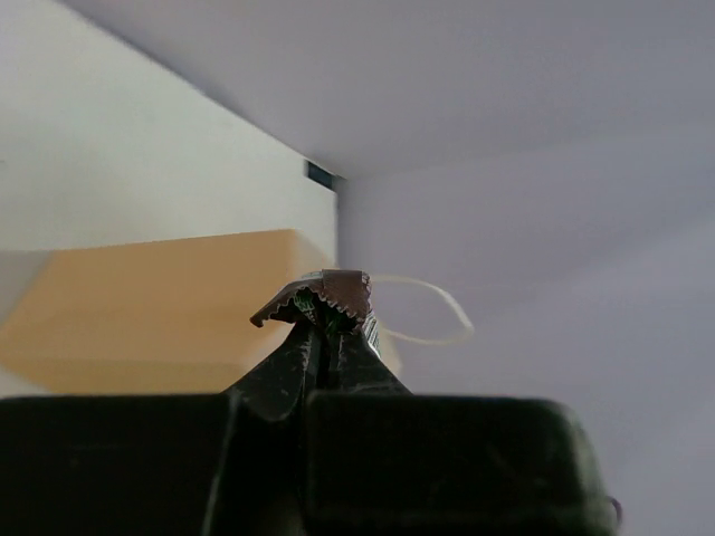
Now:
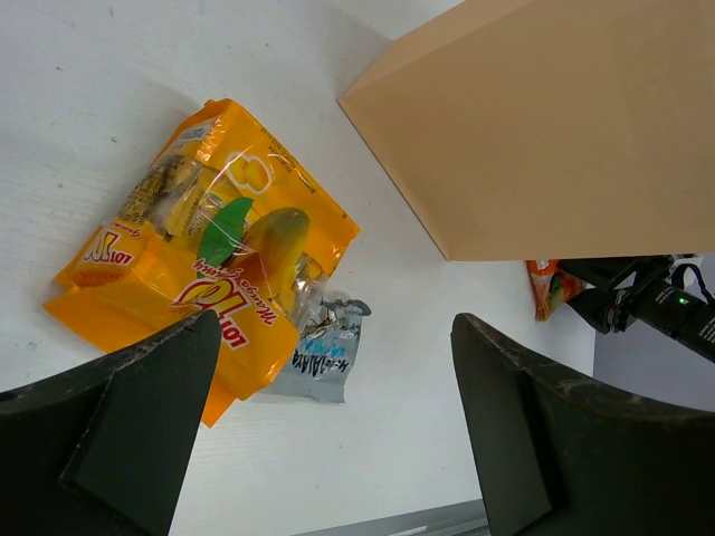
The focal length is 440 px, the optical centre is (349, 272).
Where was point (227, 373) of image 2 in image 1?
out of view
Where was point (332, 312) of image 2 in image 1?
out of view
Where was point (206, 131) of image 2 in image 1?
out of view
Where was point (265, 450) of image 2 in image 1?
out of view
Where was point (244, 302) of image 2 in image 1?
out of view
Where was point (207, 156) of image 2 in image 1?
out of view
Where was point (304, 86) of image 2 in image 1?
out of view
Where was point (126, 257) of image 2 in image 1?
out of view
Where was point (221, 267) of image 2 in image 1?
out of view
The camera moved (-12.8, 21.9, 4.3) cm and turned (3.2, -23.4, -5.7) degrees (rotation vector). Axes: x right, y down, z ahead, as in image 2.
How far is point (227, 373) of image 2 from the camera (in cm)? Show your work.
Match in image 1: out of view, so can't triangulate
Depth ≈ 27.5 cm
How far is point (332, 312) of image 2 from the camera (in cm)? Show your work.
Match in image 1: out of view, so can't triangulate
Depth ≈ 34.5 cm
